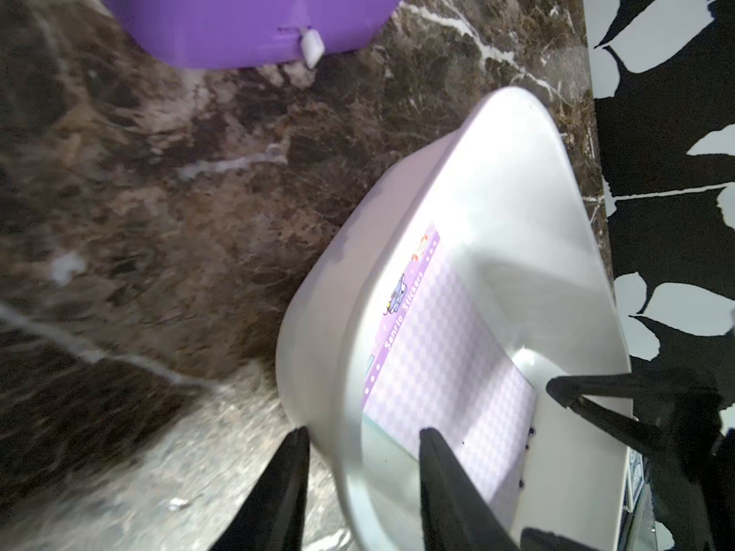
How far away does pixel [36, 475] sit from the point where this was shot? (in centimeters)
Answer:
Looks like 8.1 centimeters.
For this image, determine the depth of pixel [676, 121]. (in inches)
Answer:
The camera is 16.7 inches from pixel [676, 121].
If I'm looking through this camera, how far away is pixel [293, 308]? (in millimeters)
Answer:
I'd say 117 millimeters.
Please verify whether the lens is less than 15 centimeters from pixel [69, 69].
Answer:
yes
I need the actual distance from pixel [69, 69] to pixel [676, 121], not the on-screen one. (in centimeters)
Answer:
I get 62.0 centimeters.
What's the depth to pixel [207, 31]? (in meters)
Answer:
Maybe 0.090 meters.
